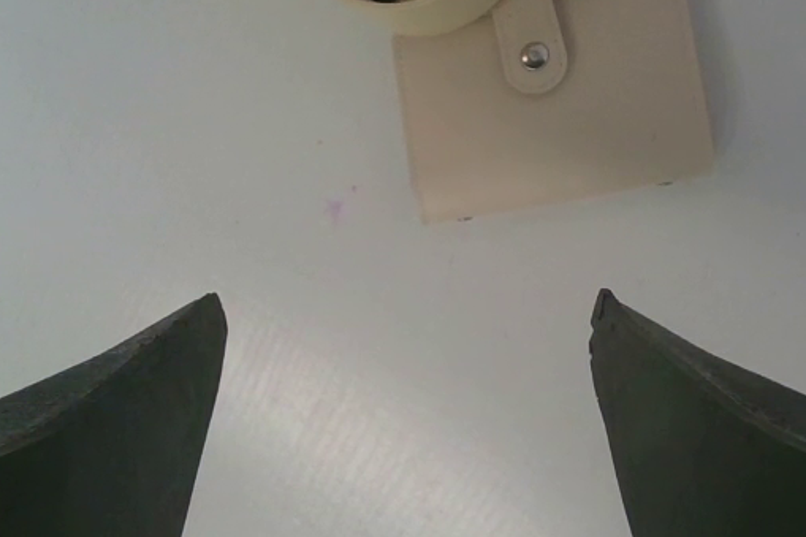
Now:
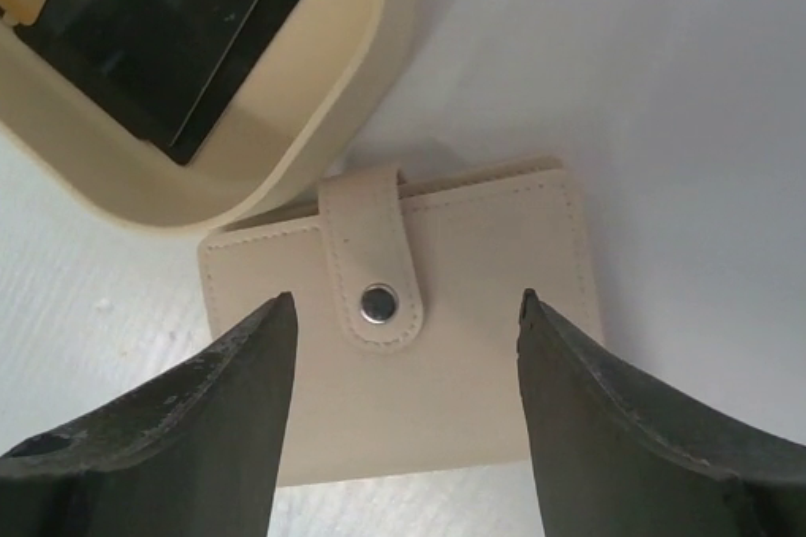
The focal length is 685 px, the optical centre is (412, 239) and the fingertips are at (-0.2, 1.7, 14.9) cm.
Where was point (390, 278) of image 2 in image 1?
[543, 37]
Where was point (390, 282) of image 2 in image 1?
[543, 40]
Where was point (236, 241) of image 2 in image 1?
[422, 29]
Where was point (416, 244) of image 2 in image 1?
[562, 16]
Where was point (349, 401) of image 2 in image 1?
[503, 137]
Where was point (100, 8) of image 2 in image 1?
out of view
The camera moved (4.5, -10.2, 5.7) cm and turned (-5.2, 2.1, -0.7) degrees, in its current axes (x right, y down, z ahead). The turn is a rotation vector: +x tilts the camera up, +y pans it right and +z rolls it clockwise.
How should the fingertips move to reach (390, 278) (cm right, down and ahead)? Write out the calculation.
Same point in image 1: (543, 37)
Lens distortion: small
Corrected for the turn = (543, 37) rotated by (5.2, -2.1, 0.7) degrees = (524, -30)
Parallax in y = -30 - 278 = -308 px
Pixels from centre = -30 - 239 = -269 px
Depth = (focal length * move down - pixels from centre * move ahead) / parallax = (685 * (-10.2) - (-269) * 5.7) / (-308) = (-6987 - (-1533.3)) / (-308) = -5453.7 / (-308) = 17.7 cm
Right of the camera = (x - centre x) * depth / focal length = (390 - 412) * 17.7 / 685 = -0.6 cm
Down from the camera = (y - centre y) * depth / focal length = (278 - 239) * 17.7 / 685 = 1.0 cm
From the fingertips = (right, down, depth) - fingertips = (-0.6, 1.0, 17.7) - (-0.2, 1.7, 14.9) = (-0.4, -0.7, 2.8) cm
If I closed now, would that point be between the fingertips? no
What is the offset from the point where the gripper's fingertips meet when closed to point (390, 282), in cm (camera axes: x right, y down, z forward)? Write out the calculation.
Same point in image 1: (543, 40)
Lens distortion: small
Corrected for the turn = (543, 40) rotated by (5.2, -2.1, 0.7) degrees = (524, -26)
Parallax in y = -26 - 282 = -308 px
Pixels from centre = -26 - 239 = -265 px
Depth = (focal length * move down - pixels from centre * move ahead) / parallax = (685 * (-10.2) - (-265) * 5.7) / (-308) = (-6987 - (-1510.5)) / (-308) = -5476.5 / (-308) = 17.8 cm
Right of the camera = (x - centre x) * depth / focal length = (390 - 412) * 17.8 / 685 = -0.6 cm
Down from the camera = (y - centre y) * depth / focal length = (282 - 239) * 17.8 / 685 = 1.1 cm
From the fingertips = (right, down, depth) - fingertips = (-0.6, 1.1, 17.8) - (-0.2, 1.7, 14.9) = (-0.4, -0.6, 2.9) cm
If I closed now, would that point be between the fingertips? no
